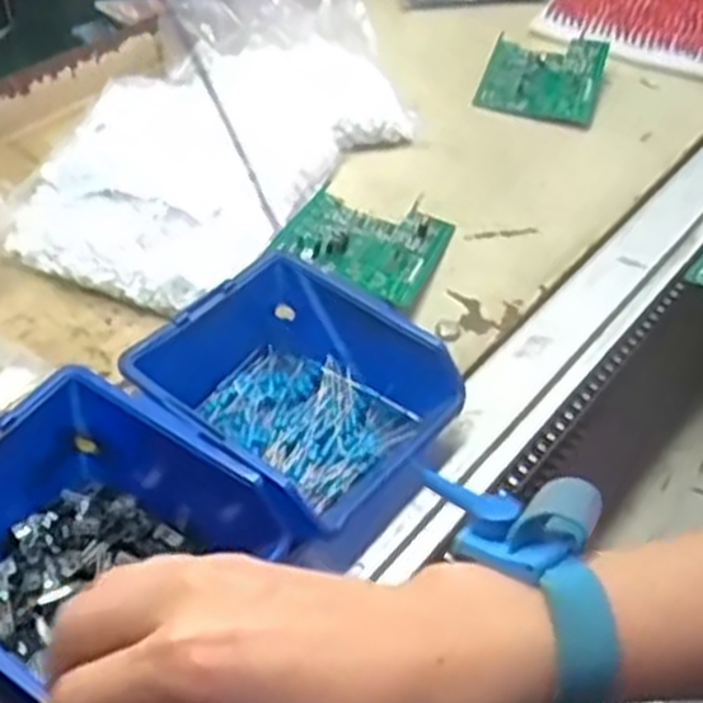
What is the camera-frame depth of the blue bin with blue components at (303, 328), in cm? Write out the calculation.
Edges: (205, 295), (406, 459)
Real span parallel to the image plane: about 13.0 cm
Apparent span = sqrt((406 - 205)^2 + (459 - 295)^2) = 259 px
Focal length: about 940 px
Distance from the camera = focal length * real span / apparent span = 940 * 13.0 / 259 = 47.2 cm
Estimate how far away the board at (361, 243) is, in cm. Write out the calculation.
Edges: (302, 208), (435, 270)
Real span parallel to the image plane: about 9.7 cm
Apparent span = sqrt((435 - 302)^2 + (270 - 208)^2) = 147 px
Distance from the camera = focal length * real span / apparent span = 940 * 9.7 / 147 = 62.0 cm
